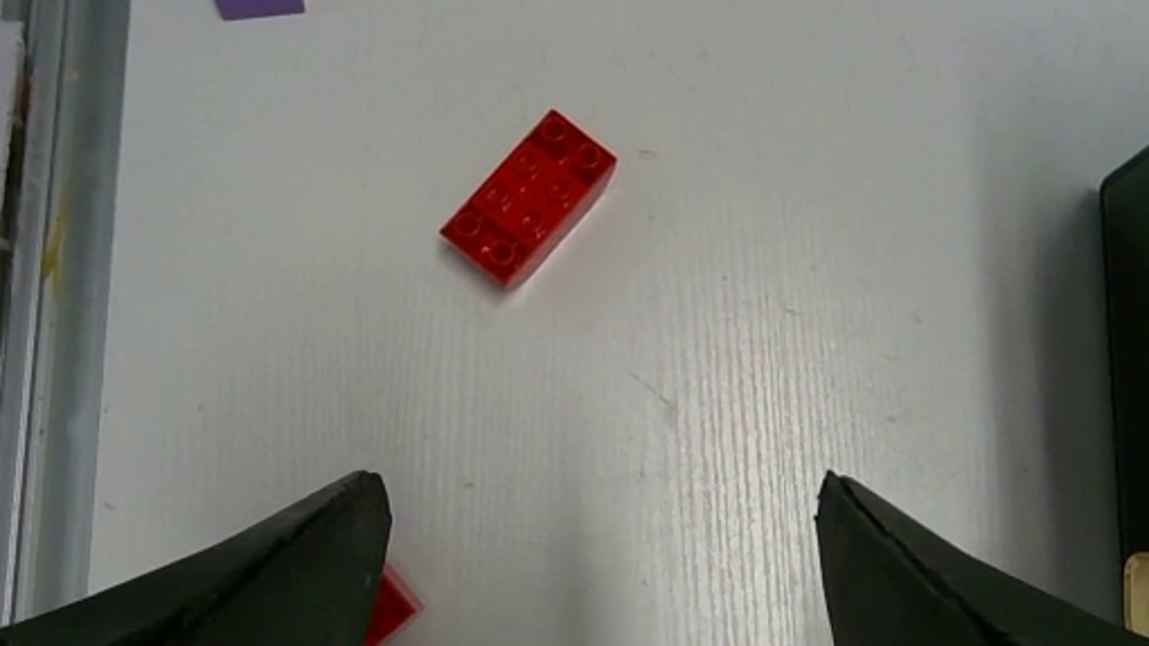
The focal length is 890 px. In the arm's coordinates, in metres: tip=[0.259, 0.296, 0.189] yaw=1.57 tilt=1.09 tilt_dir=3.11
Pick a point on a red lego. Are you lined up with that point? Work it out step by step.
Red lego: pixel (544, 187)
Going straight down, the gripper lands at: (584, 540)
Gap right in the image ≈ -0.018 m
Gap up in the image ≈ 0.125 m
Image right, in the arm's axes = (cos(yaw), sin(yaw)) = (cos(1.57), sin(1.57)) = (0.001, 1.000)
Image up, in the arm's axes = (-sin(yaw), cos(yaw)) = (-1.000, 0.001)
Move = gap right × image right + gap up × image up = -0.018 × (0.001, 1.000) + 0.125 × (-1.000, 0.001) = (-0.125, -0.018) m
New position = tip + move = (0.259, 0.296) + (-0.125, -0.018) = (0.134, 0.278) m
Length of the move = √((-0.125)² + (-0.018)²) = 0.126 m
Lined up (within 0.02 m)? 0.126 ≥ 0.02, so no
